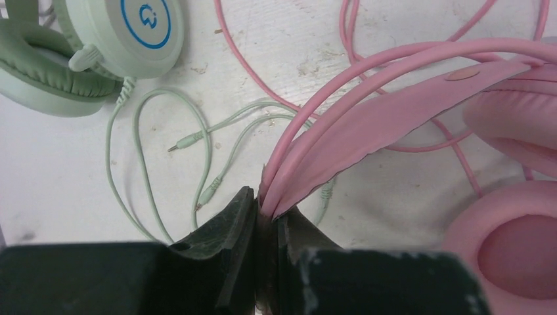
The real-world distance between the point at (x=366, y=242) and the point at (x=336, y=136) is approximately 180 mm.
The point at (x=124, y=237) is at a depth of 341 mm.
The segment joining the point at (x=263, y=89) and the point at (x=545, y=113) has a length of 200 mm.
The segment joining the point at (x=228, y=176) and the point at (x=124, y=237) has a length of 164 mm.
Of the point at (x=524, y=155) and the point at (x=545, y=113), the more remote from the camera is the point at (x=524, y=155).
